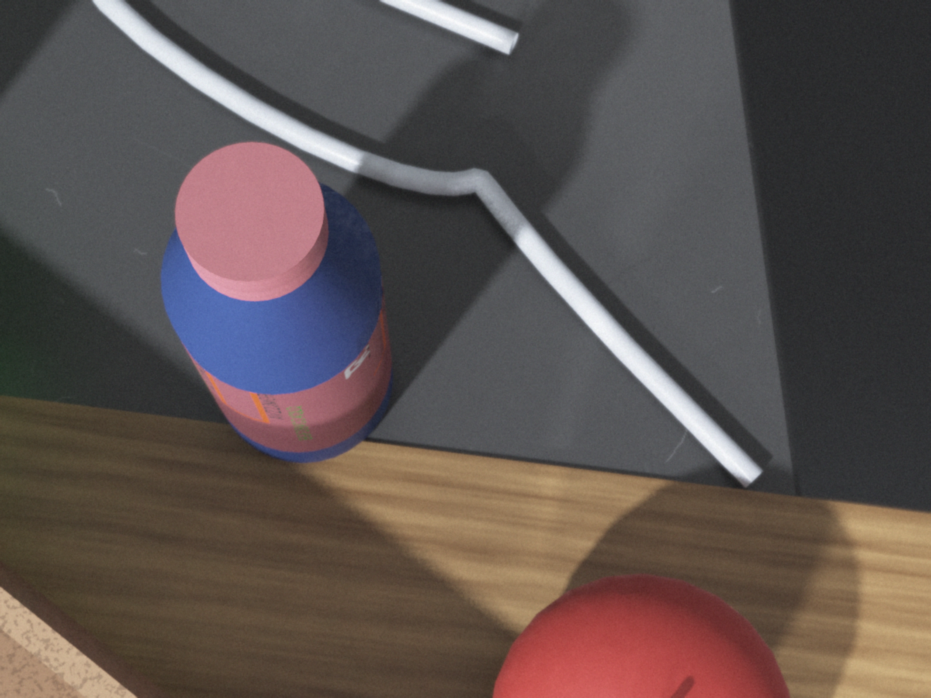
1. Range to pixel [799, 16]?
[1] 71.7 cm [2] 119.3 cm
[2] 119.3 cm
2. How much is the distance from the bottle seen at [279, 302] to pixel [799, 16]?
[1] 94.7 cm [2] 171.0 cm
[1] 94.7 cm
3. Is the bottle seen at [279, 302] more distant from the camera than 70 cm?
[1] No [2] Yes
[1] No
